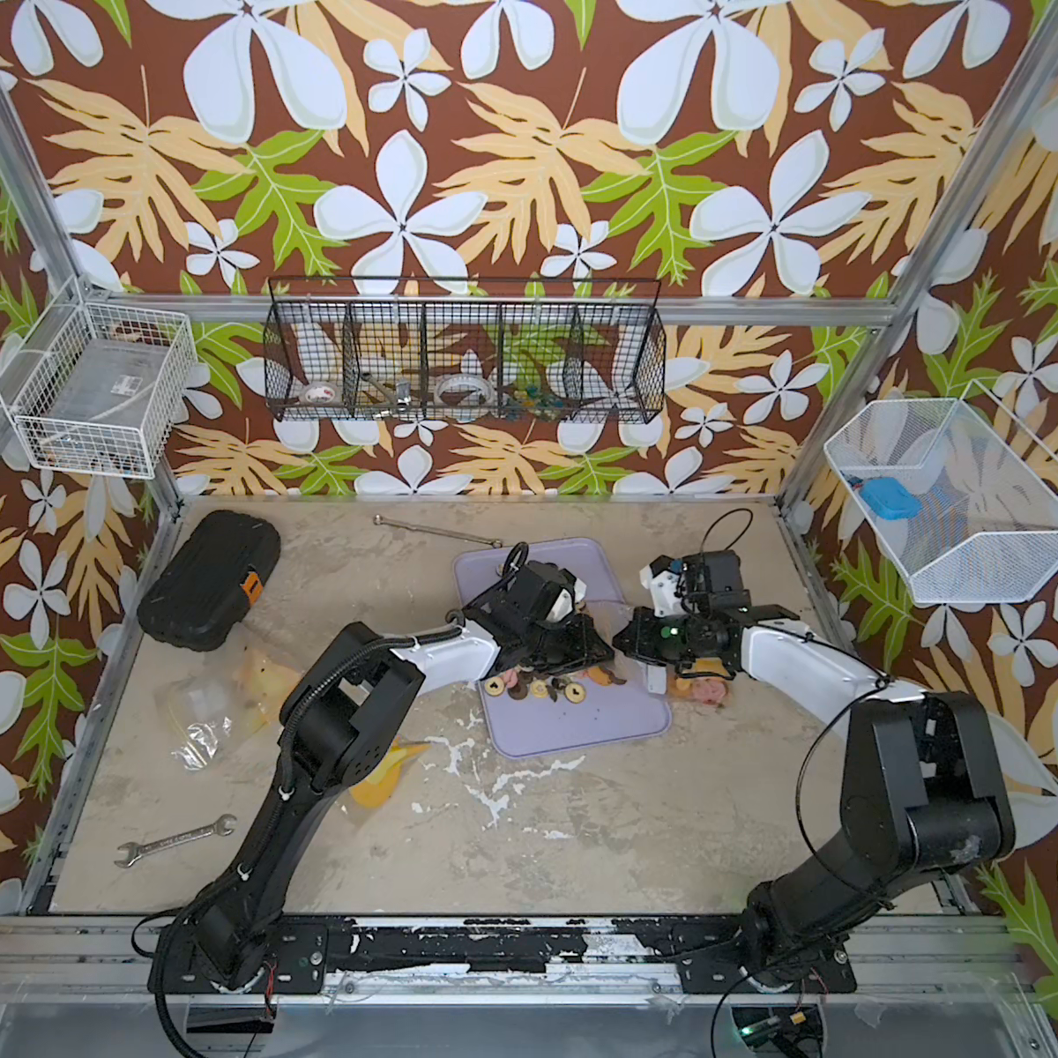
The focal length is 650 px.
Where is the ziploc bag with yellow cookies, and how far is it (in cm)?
(197, 716), 95.3 cm
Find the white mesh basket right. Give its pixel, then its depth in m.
(999, 516), 0.786 m
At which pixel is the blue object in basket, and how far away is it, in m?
(887, 497), 0.865 m
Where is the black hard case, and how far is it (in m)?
(217, 573), 1.038 m
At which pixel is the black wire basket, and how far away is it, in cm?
(556, 350), 98.8 cm
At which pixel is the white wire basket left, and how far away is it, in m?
(97, 389), 0.870 m
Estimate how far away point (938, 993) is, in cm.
74.6
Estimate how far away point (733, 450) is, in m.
1.20
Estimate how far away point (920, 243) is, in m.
0.89
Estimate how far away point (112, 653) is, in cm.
107.4
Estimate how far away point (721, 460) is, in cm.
120.6
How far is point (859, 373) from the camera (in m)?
1.03
